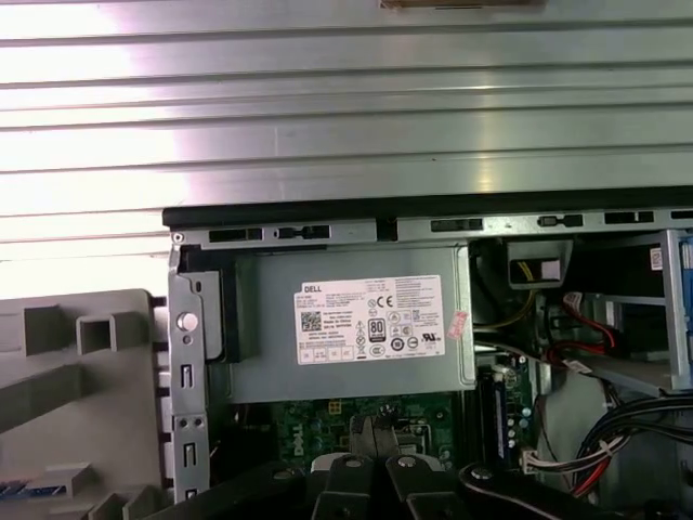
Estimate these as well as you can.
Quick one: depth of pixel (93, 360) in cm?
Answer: 36.8
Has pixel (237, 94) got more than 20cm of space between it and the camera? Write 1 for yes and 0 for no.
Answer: 1
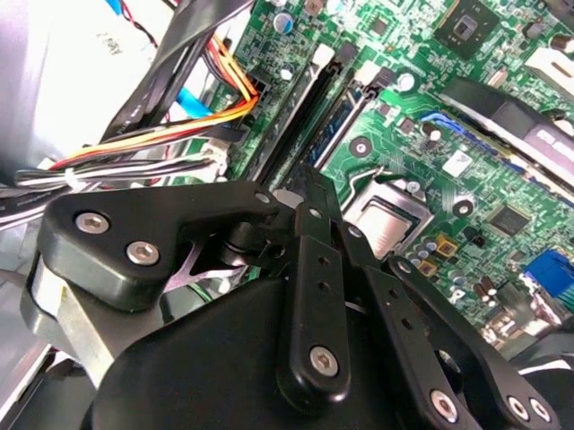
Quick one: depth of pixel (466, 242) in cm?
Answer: 22.3
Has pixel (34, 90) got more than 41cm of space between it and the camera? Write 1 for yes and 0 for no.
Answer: 0
